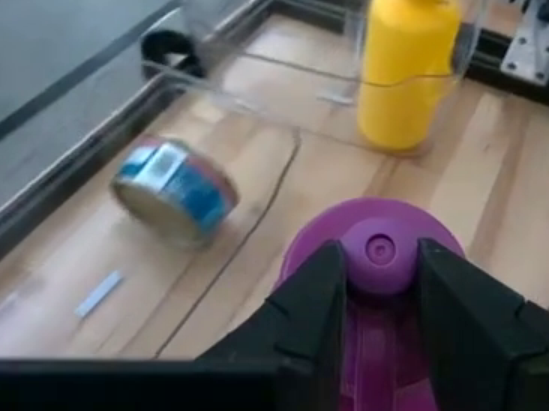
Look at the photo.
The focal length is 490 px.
### Setting something down next to the purple bottle located at [387, 407] but not between the purple bottle located at [387, 407] and the can located at [174, 189], which side of the purple bottle located at [387, 407] should it go, right or left?
right

### Suppose the wrist-camera picture is spun 180 degrees. Of the purple bottle located at [387, 407] or the can located at [174, 189], which ends up closer to the image's bottom?
the can

### Along the camera's left-right direction, which way would the purple bottle located at [387, 407] have to move to get closer to the can located at [174, 189]: right or left?
left

### Would a camera move just long enough to touch the purple bottle located at [387, 407] be too short to touch the can located at [174, 189]?
yes

### Suppose you skip the purple bottle located at [387, 407] except when it is nearer the camera than the can located at [174, 189]. Do you skip the purple bottle located at [387, 407]?
no

